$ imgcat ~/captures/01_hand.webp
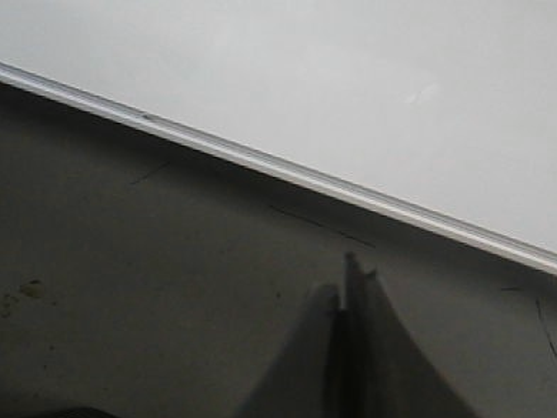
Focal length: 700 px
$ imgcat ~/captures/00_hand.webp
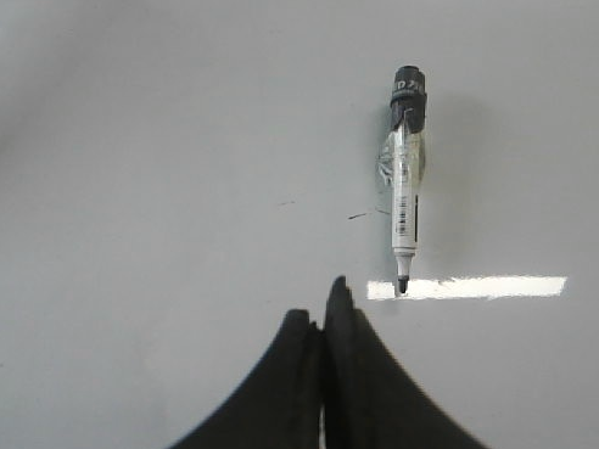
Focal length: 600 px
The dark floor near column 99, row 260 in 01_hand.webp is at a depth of 1.26m.
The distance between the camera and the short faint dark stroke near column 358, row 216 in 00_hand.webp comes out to 0.37m.
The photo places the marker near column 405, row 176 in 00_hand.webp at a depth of 0.35m.
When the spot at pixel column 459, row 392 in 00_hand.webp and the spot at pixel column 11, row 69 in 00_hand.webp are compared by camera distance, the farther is the spot at pixel column 11, row 69 in 00_hand.webp.
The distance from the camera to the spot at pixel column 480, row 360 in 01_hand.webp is 1.15m.
